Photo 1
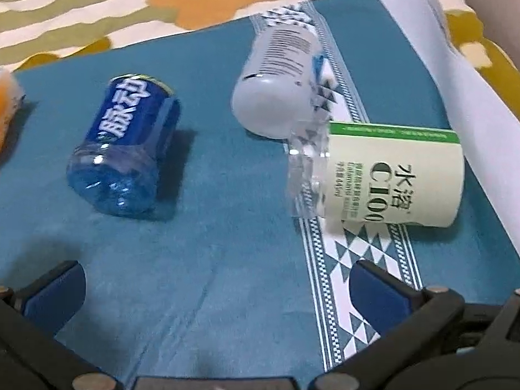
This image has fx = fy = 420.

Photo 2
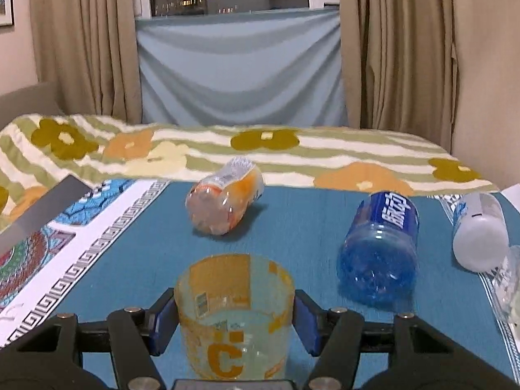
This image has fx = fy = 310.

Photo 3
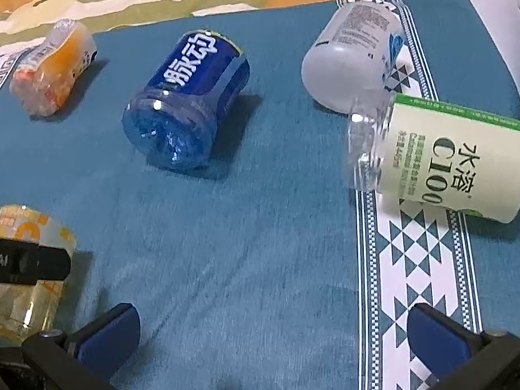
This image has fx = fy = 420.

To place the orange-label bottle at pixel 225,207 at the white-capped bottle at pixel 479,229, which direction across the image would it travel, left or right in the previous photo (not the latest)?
Right.
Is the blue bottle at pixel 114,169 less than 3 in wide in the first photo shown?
Yep.
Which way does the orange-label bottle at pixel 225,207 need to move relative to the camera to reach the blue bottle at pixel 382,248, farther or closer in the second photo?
Closer.
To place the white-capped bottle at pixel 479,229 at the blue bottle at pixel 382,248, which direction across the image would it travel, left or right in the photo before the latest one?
Left.
